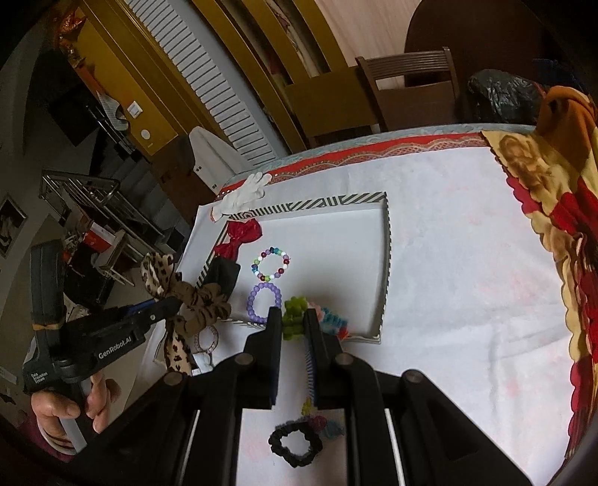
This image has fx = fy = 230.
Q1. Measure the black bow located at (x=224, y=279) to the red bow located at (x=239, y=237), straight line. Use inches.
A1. About 3.9 inches apart.

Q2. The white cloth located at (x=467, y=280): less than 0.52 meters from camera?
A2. yes

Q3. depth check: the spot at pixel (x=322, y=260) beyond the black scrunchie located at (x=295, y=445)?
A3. yes

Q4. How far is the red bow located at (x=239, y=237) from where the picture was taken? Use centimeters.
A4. Maybe 45.2 centimeters.

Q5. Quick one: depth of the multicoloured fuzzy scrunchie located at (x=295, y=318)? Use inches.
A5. 5.2 inches.

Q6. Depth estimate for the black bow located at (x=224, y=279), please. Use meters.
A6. Somewhere near 0.388 meters.

